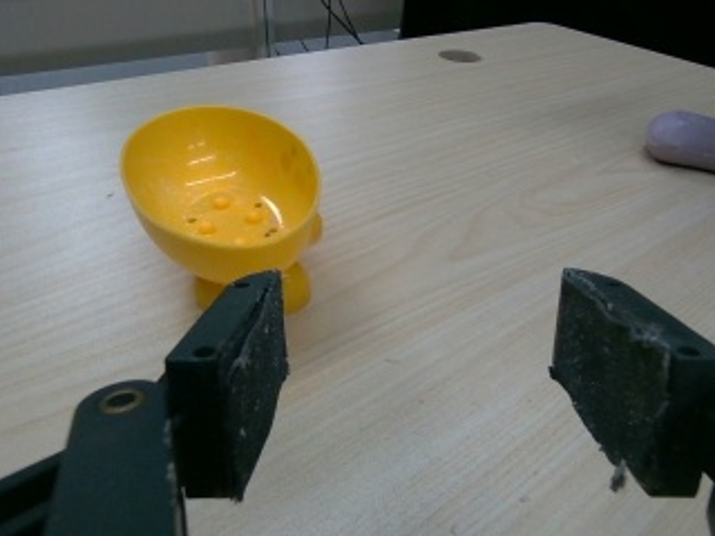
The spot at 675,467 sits seven centimetres from the camera.
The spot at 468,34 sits sixty-five centimetres from the camera.
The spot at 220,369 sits seven centimetres from the camera.
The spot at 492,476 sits sixteen centimetres from the camera.
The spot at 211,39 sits one hundred sixty-eight centimetres from the camera.
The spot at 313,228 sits nineteen centimetres from the camera.
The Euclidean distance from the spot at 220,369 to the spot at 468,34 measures sixty-nine centimetres.
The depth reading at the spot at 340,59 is fifty-two centimetres.
